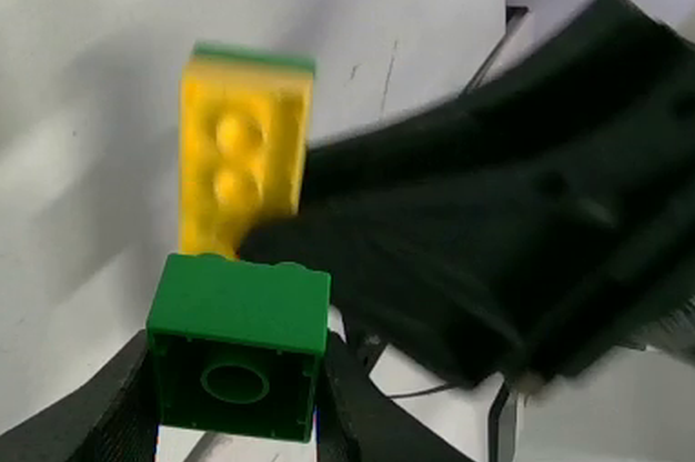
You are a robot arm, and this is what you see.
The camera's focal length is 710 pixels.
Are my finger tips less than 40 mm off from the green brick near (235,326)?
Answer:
Yep
